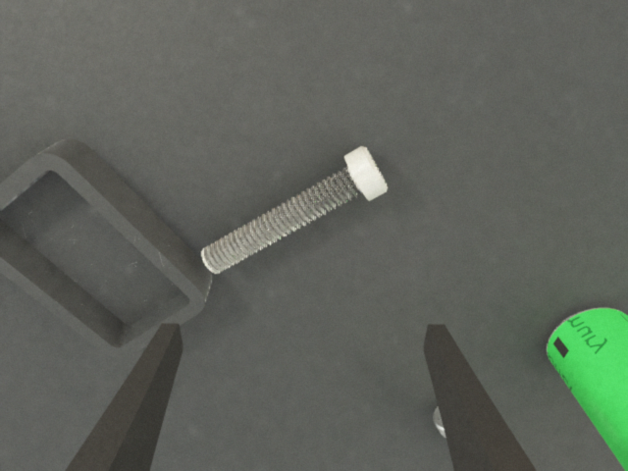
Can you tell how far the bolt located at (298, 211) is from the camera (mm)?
211 millimeters.
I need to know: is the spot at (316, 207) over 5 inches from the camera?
Yep.
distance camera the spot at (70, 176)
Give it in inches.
7.7 inches.
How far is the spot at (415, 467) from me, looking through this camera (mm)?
341 millimeters.
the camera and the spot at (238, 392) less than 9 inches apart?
Nope.
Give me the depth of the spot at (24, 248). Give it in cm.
22.8 centimeters.
